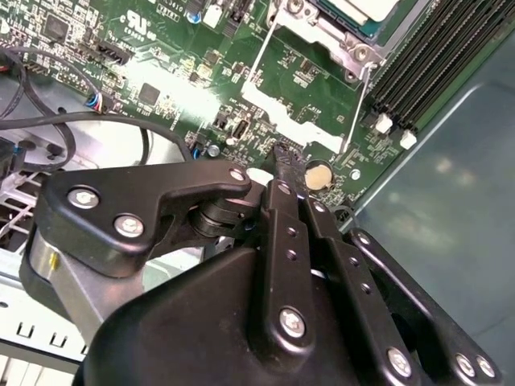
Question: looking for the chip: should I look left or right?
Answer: left

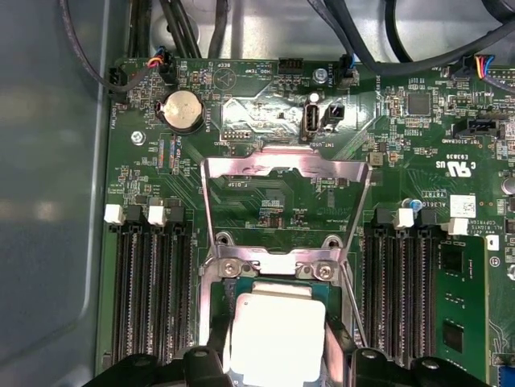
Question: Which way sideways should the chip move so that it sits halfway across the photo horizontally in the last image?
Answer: left

